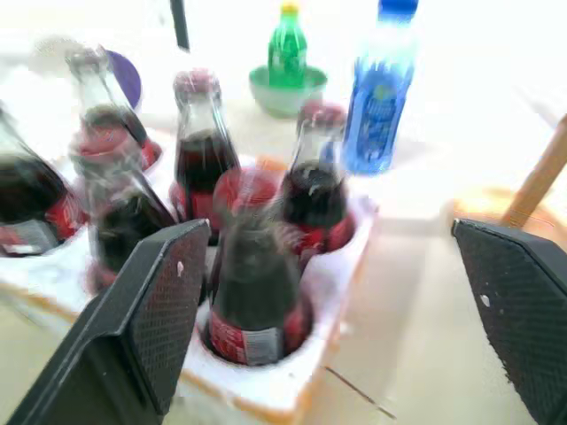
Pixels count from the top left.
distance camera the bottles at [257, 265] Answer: Somewhere near 146 millimetres.
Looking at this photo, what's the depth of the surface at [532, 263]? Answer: Estimated at 69 millimetres.
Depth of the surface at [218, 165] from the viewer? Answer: It's 230 millimetres away.
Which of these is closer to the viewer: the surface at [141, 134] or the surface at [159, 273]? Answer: The surface at [159, 273] is nearer.
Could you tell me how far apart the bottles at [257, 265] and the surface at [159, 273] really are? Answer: About 80 millimetres, straight-line.
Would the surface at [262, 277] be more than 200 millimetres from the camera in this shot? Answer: No.
